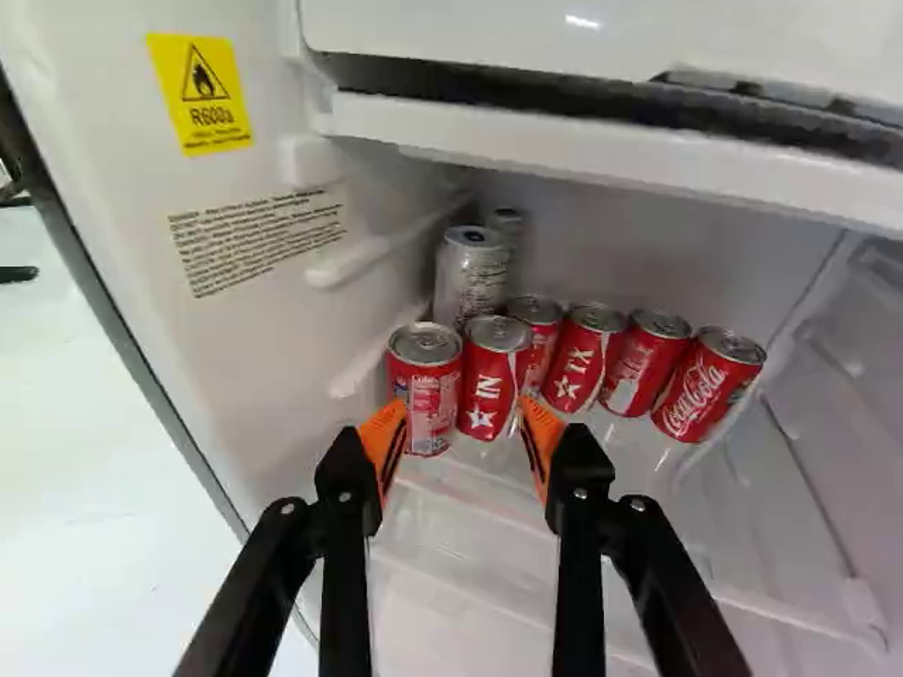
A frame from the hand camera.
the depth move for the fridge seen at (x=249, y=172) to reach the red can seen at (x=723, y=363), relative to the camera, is farther
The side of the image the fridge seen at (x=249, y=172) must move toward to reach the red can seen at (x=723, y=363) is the right.
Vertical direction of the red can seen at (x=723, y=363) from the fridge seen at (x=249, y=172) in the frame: down
